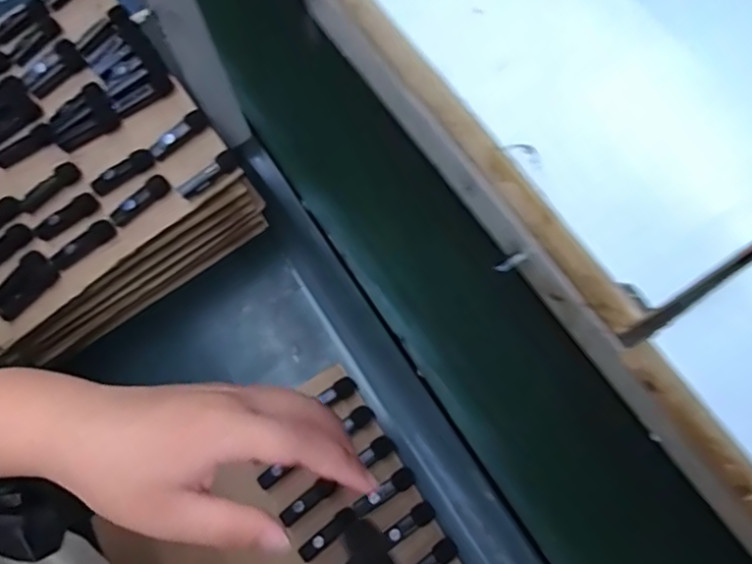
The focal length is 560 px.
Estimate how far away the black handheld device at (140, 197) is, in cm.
54.7
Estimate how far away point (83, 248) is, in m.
0.536
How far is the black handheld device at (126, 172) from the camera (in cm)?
55.8
